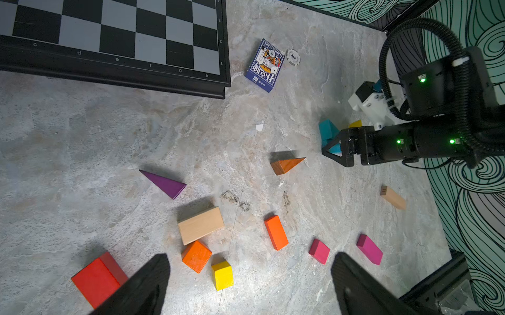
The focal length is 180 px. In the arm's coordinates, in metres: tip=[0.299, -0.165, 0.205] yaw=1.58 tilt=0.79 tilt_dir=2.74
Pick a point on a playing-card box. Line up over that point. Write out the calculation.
Playing-card box: pixel (263, 65)
Going straight down, the gripper lands at: (204, 227)
Gap right in the image ≈ 0.099 m
Gap up in the image ≈ 0.280 m
Image right, in the arm's axes = (cos(yaw), sin(yaw)) = (cos(1.58), sin(1.58)) = (-0.009, 1.000)
Image up, in the arm's axes = (-sin(yaw), cos(yaw)) = (-1.000, -0.009)
Move = gap right × image right + gap up × image up = 0.099 × (-0.009, 1.000) + 0.280 × (-1.000, -0.009) = (-0.281, 0.096) m
New position = tip + move = (0.299, -0.165) + (-0.281, 0.096) = (0.018, -0.069) m
Distance to move = √((-0.281)² + 0.096²) = 0.297 m
Already lined up (within 0.02 m)? 0.297 ≥ 0.02, so no
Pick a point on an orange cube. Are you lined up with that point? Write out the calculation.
Orange cube: pixel (196, 256)
Going straight down, the gripper lands at: (204, 227)
Gap right in the image ≈ -0.009 m
Gap up in the image ≈ -0.034 m
Image right, in the arm's axes = (cos(yaw), sin(yaw)) = (cos(1.58), sin(1.58)) = (-0.009, 1.000)
Image up, in the arm's axes = (-sin(yaw), cos(yaw)) = (-1.000, -0.009)
Move = gap right × image right + gap up × image up = -0.009 × (-0.009, 1.000) + (-0.034) × (-1.000, -0.009) = (0.034, -0.009) m
New position = tip + move = (0.299, -0.165) + (0.034, -0.009) = (0.333, -0.174) m
Distance to move = √(0.034² + (-0.009)²) = 0.035 m
Lined up (within 0.02 m)? 0.035 ≥ 0.02, so no
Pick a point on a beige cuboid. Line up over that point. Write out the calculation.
Beige cuboid: pixel (201, 225)
Going straight down, the gripper lands at: (204, 227)
Gap right in the image ≈ -0.006 m
Gap up in the image ≈ 0.003 m
Image right, in the arm's axes = (cos(yaw), sin(yaw)) = (cos(1.58), sin(1.58)) = (-0.009, 1.000)
Image up, in the arm's axes = (-sin(yaw), cos(yaw)) = (-1.000, -0.009)
Move = gap right × image right + gap up × image up = -0.006 × (-0.009, 1.000) + 0.003 × (-1.000, -0.009) = (-0.003, -0.006) m
New position = tip + move = (0.299, -0.165) + (-0.003, -0.006) = (0.296, -0.171) m
Distance to move = √((-0.003)² + (-0.006)²) = 0.007 m
Already lined up (within 0.02 m)? 0.007 < 0.02, so yes
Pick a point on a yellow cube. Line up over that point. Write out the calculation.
Yellow cube: pixel (221, 274)
Going straight down, the gripper lands at: (204, 227)
Gap right in the image ≈ 0.026 m
Gap up in the image ≈ -0.059 m
Image right, in the arm's axes = (cos(yaw), sin(yaw)) = (cos(1.58), sin(1.58)) = (-0.009, 1.000)
Image up, in the arm's axes = (-sin(yaw), cos(yaw)) = (-1.000, -0.009)
Move = gap right × image right + gap up × image up = 0.026 × (-0.009, 1.000) + (-0.059) × (-1.000, -0.009) = (0.059, 0.027) m
New position = tip + move = (0.299, -0.165) + (0.059, 0.027) = (0.358, -0.138) m
Distance to move = √(0.059² + 0.027²) = 0.065 m
Already lined up (within 0.02 m)? 0.065 ≥ 0.02, so no
